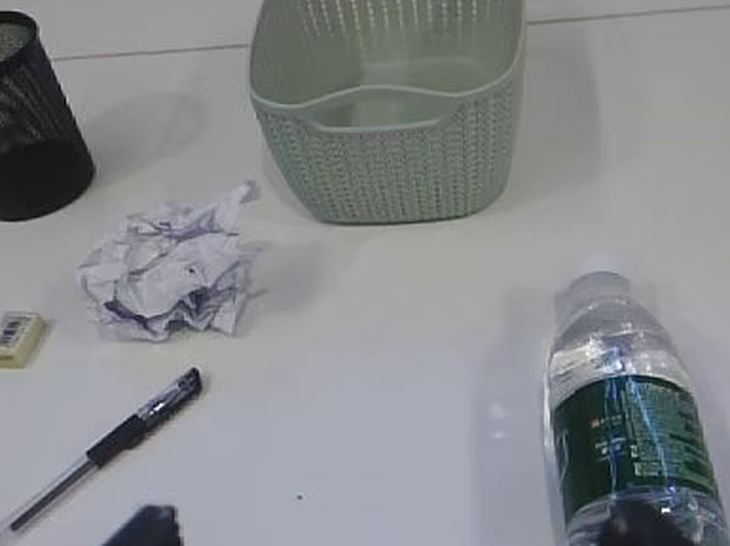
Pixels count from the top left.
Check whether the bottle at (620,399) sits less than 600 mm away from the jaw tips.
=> Yes
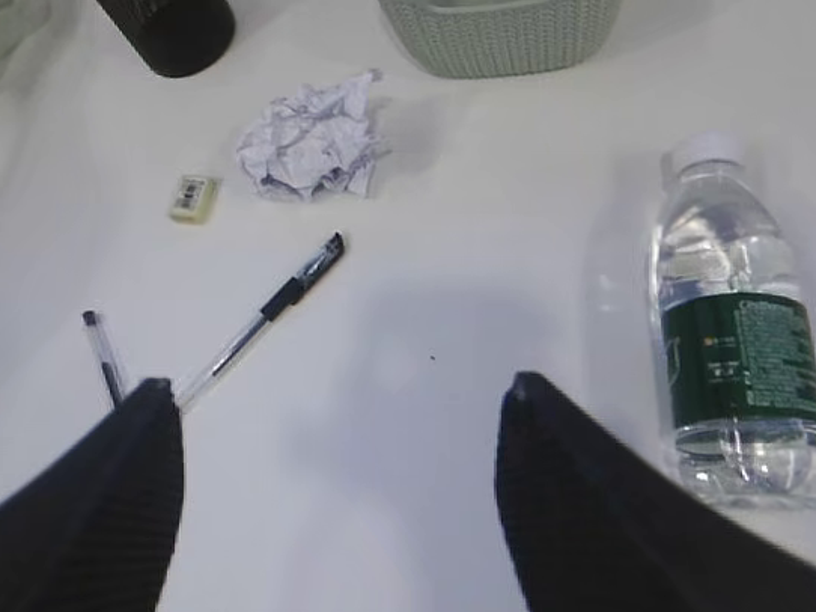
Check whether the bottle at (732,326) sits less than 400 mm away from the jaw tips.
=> Yes
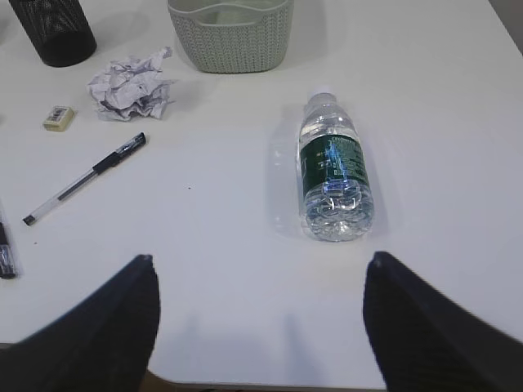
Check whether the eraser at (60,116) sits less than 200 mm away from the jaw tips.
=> No
